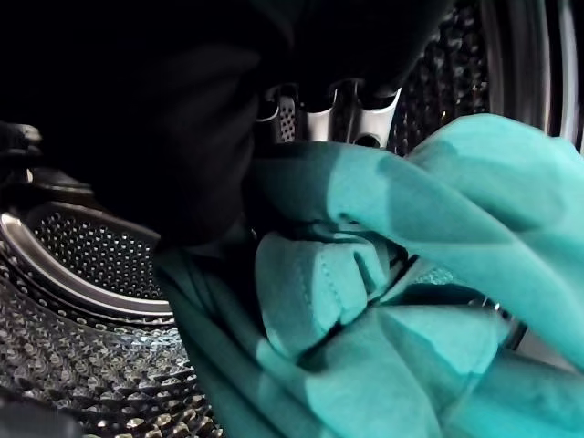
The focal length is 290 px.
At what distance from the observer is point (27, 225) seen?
1.264ft

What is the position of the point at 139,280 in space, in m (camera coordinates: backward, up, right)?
(-0.444, -0.073, -0.214)

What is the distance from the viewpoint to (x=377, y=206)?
0.065 metres

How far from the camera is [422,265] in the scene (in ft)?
0.227

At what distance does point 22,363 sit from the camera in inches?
12.27

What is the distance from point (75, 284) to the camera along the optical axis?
0.414m

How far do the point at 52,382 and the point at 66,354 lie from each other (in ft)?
0.125

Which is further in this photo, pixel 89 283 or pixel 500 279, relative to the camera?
pixel 89 283

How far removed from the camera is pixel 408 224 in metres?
0.064

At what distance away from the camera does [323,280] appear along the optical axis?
64mm

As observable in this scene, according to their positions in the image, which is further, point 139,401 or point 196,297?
point 139,401

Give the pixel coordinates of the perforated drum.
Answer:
(101, 366)

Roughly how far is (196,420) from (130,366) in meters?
0.116

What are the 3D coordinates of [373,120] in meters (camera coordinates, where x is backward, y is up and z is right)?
(-0.095, 0.037, 0.031)

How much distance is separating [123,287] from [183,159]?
45.0 centimetres

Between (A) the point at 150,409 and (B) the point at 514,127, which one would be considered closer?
(B) the point at 514,127

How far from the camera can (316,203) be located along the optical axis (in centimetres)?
7.0
